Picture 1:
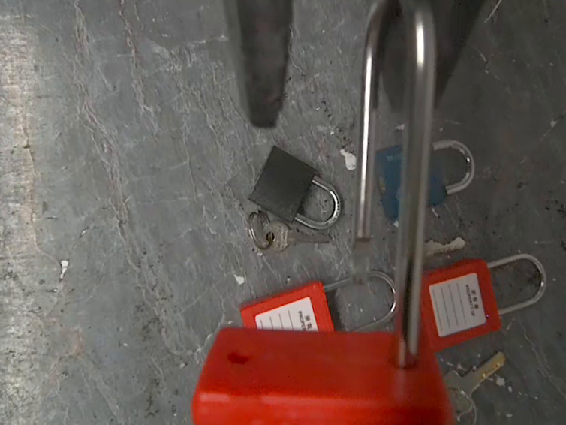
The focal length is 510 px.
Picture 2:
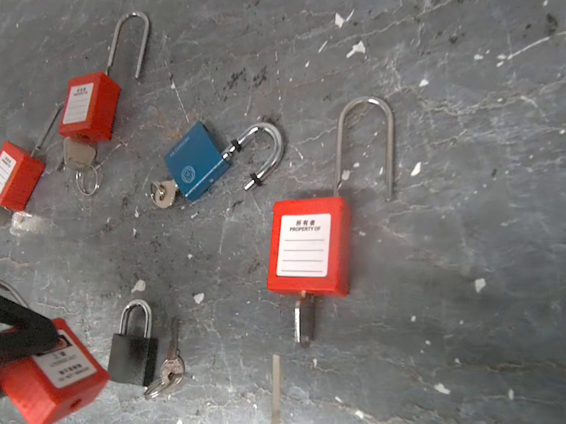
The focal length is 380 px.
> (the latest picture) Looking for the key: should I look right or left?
left
